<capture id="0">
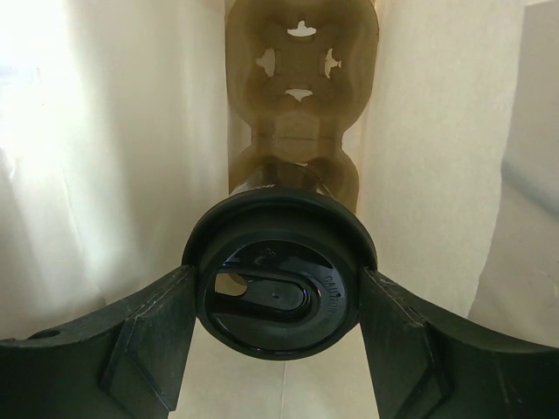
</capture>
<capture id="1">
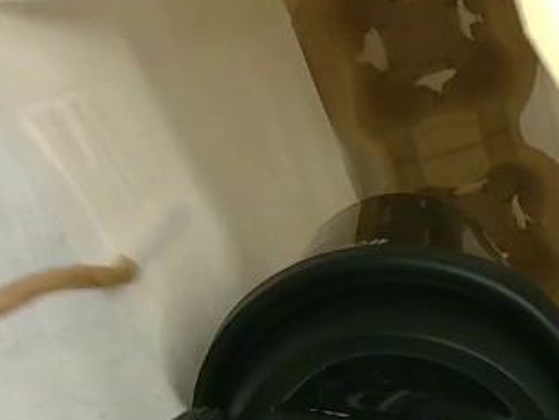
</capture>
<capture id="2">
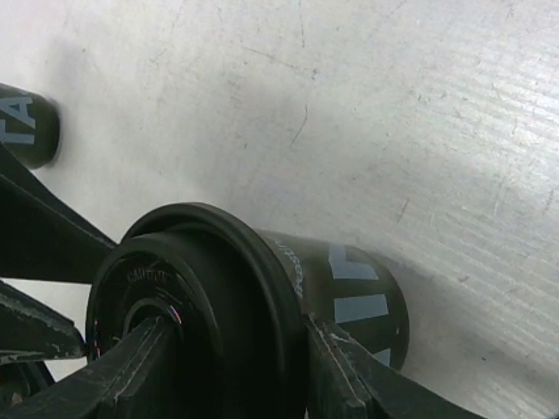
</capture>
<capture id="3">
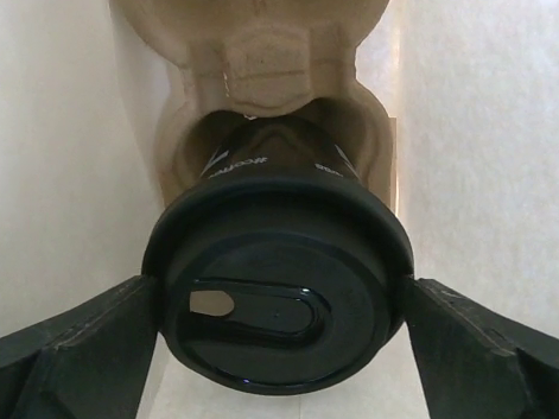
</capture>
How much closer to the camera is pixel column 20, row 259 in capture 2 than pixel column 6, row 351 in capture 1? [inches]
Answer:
5.8
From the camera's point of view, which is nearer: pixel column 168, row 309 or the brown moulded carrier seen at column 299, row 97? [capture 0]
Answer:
pixel column 168, row 309
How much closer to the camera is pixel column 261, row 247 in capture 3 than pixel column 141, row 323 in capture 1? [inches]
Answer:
9.6
